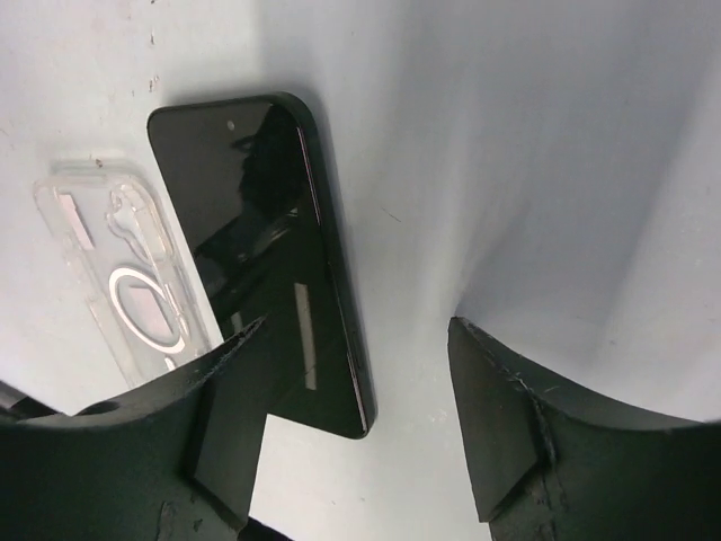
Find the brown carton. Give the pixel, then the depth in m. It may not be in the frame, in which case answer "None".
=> None
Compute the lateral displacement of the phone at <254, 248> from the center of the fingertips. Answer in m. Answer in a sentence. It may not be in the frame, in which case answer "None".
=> The arm's lateral step to align the jaws with the phone at <254, 248> is 0.04 meters left.
